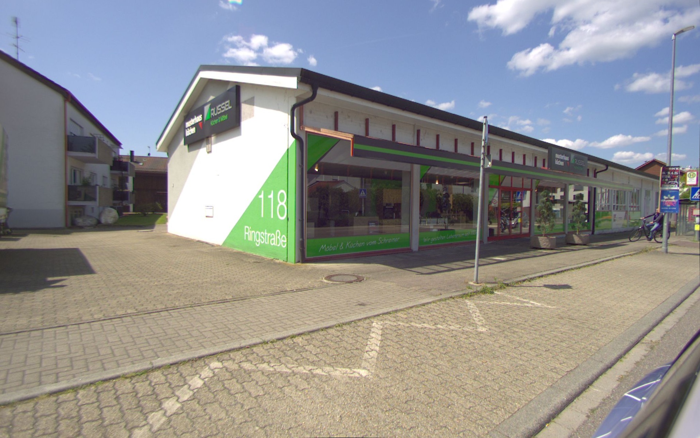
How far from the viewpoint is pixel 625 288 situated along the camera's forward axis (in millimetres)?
6997

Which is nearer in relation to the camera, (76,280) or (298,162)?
(76,280)

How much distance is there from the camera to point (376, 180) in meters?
13.9

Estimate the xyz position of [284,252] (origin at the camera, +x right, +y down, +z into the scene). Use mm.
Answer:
(-1546, 918, 9240)

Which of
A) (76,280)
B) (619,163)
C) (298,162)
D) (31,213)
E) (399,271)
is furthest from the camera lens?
(619,163)

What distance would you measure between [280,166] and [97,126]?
1075 inches

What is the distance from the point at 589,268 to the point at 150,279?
1001 cm

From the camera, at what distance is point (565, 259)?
32.7 feet

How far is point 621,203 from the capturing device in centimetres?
2766

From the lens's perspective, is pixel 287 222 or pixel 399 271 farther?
pixel 287 222

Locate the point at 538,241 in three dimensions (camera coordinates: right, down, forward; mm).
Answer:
(7034, 930, 13182)

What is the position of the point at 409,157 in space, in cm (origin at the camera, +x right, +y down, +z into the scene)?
(149, -127, 840)

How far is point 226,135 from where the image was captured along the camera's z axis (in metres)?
12.0

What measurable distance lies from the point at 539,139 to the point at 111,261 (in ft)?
54.0

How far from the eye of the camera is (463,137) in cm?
1351

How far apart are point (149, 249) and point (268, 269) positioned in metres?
5.82

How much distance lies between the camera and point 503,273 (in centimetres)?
753

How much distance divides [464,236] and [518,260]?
13.8ft

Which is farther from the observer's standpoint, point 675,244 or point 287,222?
point 675,244

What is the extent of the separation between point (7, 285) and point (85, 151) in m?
20.9

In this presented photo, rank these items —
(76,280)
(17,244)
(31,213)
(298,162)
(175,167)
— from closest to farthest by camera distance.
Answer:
(76,280) → (298,162) → (17,244) → (175,167) → (31,213)

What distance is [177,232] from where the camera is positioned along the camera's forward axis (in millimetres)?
16619

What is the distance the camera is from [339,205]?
59.2 ft
